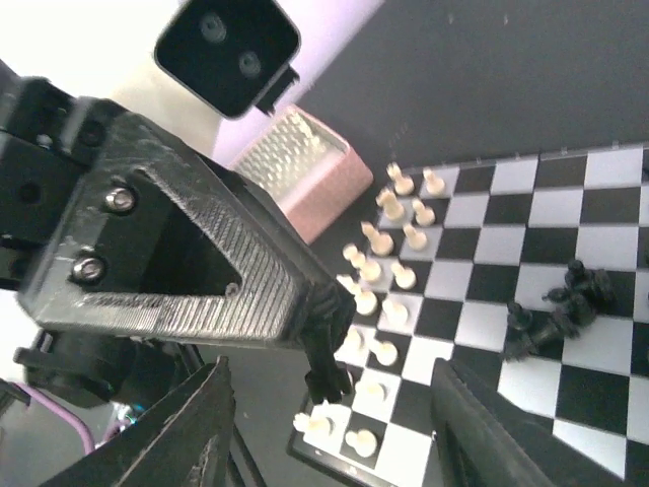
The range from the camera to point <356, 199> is 17.0 in.
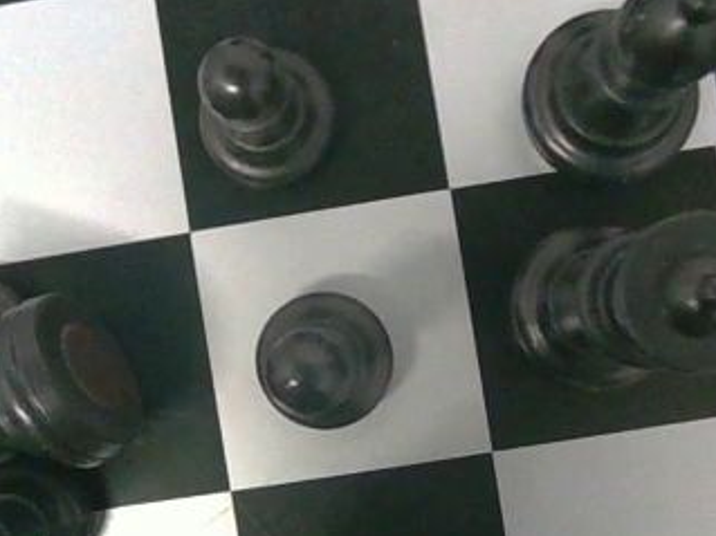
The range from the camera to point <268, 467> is 4.1 in.
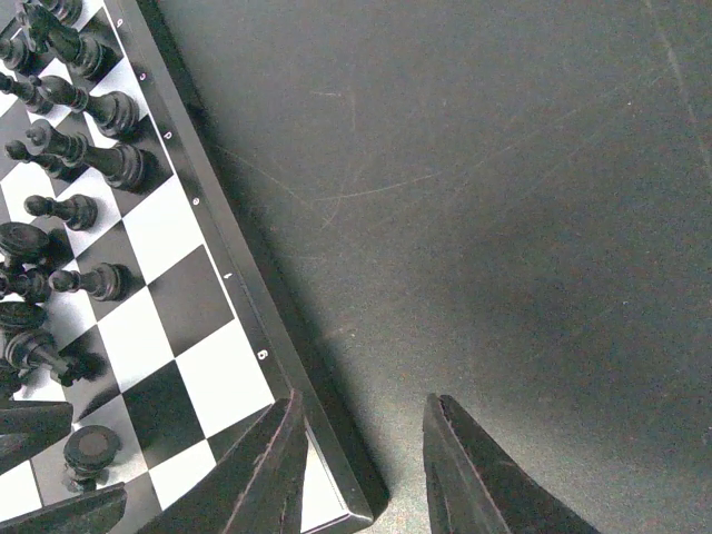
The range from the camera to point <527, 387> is 5.1 in.
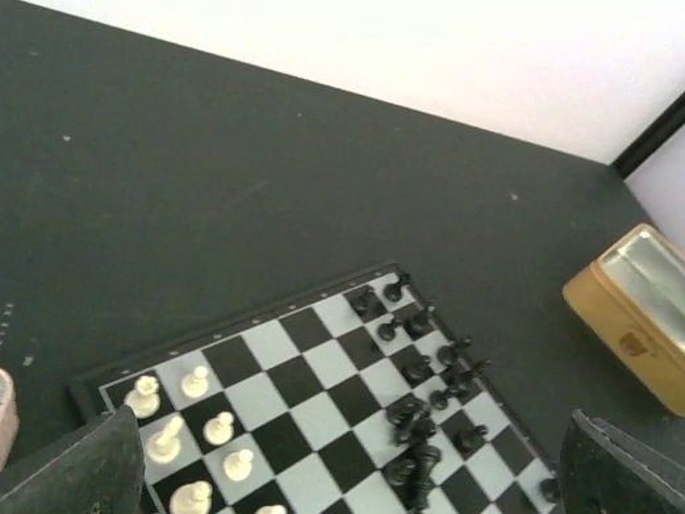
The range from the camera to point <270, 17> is 24.2 in.
